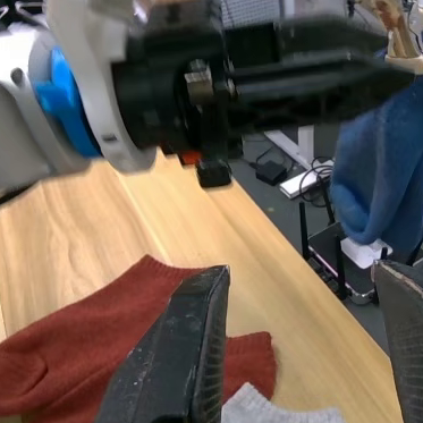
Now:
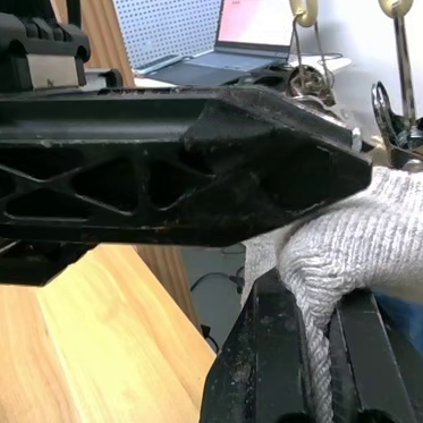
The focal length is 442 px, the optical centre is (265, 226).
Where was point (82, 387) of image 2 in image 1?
[148, 214]
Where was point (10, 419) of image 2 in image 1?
[98, 231]
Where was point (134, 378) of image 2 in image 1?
[187, 210]
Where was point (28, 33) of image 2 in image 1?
moved
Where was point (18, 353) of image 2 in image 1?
[95, 189]
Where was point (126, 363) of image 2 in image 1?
[180, 200]
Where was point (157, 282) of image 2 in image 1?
hidden
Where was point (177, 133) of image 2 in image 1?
moved
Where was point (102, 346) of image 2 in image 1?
[161, 188]
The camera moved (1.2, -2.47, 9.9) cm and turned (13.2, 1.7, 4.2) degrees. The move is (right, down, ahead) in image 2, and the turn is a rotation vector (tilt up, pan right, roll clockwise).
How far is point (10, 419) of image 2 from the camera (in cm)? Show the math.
Same point in image 1: (98, 231)
Lens distortion: too large to triangulate
Depth ≈ 31.4 cm
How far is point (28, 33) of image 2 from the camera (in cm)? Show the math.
Same point in image 1: it moved, so can't triangulate
Depth ≈ 10.0 cm
